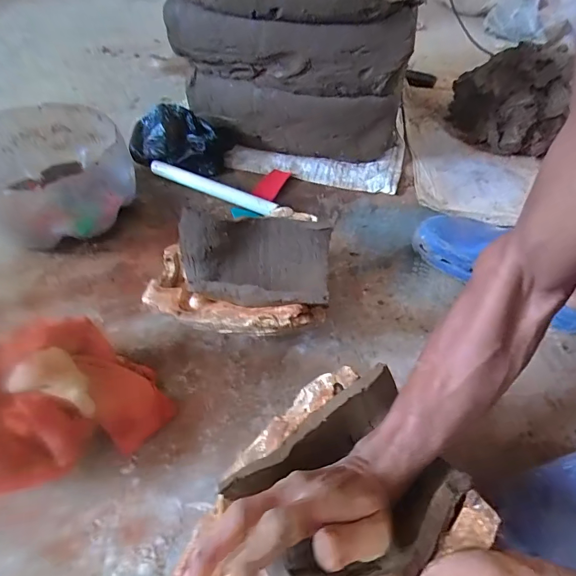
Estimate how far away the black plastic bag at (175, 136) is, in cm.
70.7
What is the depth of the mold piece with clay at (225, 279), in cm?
48.9
